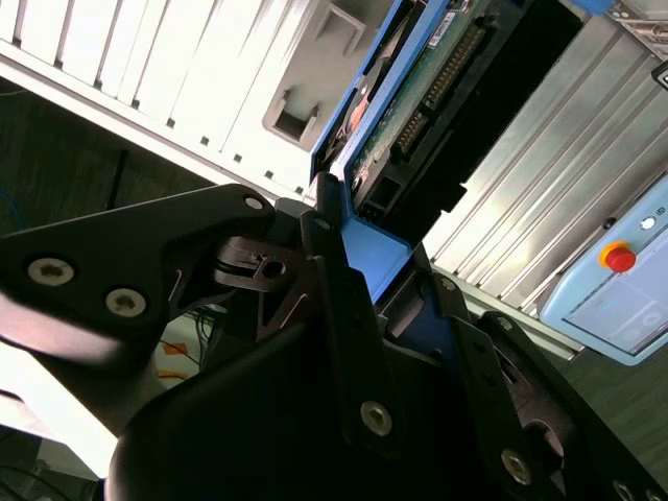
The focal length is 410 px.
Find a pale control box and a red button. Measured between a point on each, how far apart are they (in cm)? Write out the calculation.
Pale control box: pixel (611, 307), depth: about 54.4 cm
Red button: pixel (618, 256), depth: about 47.6 cm
Offset in the image plane: about 7.9 cm
Depth offset = 54.4 - 47.6 = 6.8 cm
Distance = sqrt(offset in the image plane^2 + depth offset^2) = sqrt(7.9^2 + 6.8^2) = 10.4 cm
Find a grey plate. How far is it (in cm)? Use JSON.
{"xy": [308, 104], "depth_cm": 43.4}
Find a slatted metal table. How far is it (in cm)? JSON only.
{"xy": [158, 53], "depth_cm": 41.6}
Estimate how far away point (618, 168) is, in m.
0.485
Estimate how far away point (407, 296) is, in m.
0.139
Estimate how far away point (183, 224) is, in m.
0.092
